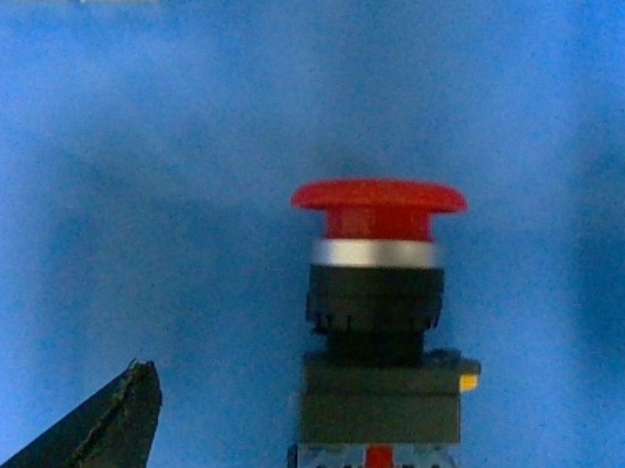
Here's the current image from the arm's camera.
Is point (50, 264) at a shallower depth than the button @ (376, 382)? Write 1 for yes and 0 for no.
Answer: 0
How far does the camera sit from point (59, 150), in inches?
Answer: 6.5 inches
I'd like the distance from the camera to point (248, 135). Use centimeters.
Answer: 16.5 centimeters
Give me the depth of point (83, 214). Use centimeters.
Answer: 16.3 centimeters
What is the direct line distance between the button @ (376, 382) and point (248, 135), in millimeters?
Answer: 72 millimeters
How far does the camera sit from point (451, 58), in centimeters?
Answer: 16.8 centimeters
